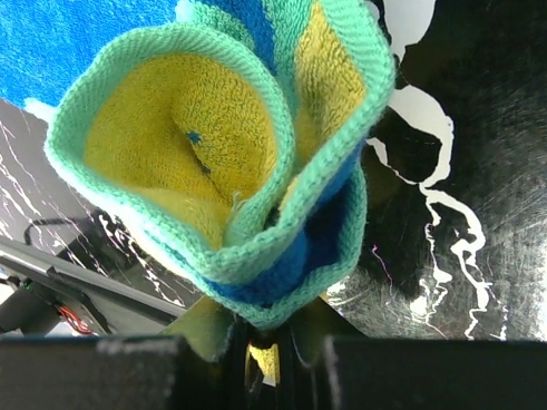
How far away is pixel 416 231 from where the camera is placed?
158 millimetres

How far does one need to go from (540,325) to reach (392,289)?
5.5 cm

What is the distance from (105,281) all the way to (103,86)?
33.8 centimetres

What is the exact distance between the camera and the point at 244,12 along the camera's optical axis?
0.395 feet

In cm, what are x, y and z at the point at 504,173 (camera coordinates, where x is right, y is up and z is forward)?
(6.6, 0.9, 12.5)

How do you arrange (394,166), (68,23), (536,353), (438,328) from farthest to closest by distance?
(438,328)
(68,23)
(394,166)
(536,353)

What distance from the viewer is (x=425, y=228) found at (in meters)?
0.155

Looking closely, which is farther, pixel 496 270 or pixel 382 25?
pixel 496 270

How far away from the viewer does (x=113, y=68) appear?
0.317 ft

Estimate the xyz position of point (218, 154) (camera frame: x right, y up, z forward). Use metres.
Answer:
(-0.015, 0.014, 0.120)

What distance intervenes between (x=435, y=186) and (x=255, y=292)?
82 millimetres

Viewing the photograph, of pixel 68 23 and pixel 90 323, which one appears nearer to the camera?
pixel 68 23

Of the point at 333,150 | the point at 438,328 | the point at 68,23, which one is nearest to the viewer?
the point at 333,150

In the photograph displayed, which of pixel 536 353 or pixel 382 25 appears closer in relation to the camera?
pixel 536 353

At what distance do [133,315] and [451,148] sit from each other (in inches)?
13.97

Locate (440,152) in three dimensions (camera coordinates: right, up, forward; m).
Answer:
(0.050, 0.016, 0.132)

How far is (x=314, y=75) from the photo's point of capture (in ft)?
0.350

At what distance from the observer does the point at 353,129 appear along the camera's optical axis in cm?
8.3

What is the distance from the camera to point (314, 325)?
8.3cm

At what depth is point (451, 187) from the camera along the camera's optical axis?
13.8cm

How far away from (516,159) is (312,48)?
0.214 ft

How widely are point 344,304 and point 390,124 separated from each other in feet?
0.353

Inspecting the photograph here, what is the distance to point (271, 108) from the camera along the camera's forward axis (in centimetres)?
10.3
